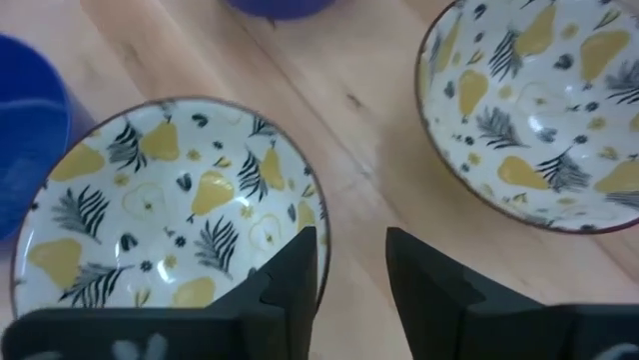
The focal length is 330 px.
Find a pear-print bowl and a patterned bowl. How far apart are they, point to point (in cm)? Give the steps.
Pear-print bowl: at (178, 196), depth: about 16.4 cm
Patterned bowl: at (526, 69), depth: about 17.9 cm
Difference in the image plane: about 20.0 cm
Depth difference = 17.9 - 16.4 = 1.5 cm
Straight-line distance = sqrt(difference in the image plane^2 + depth difference^2) = sqrt(20.0^2 + 1.5^2) = 20.1 cm
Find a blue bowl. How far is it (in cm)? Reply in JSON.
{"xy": [45, 119], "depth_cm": 18.7}
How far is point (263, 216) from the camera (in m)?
0.163
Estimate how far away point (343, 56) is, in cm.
20.1
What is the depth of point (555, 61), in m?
0.171
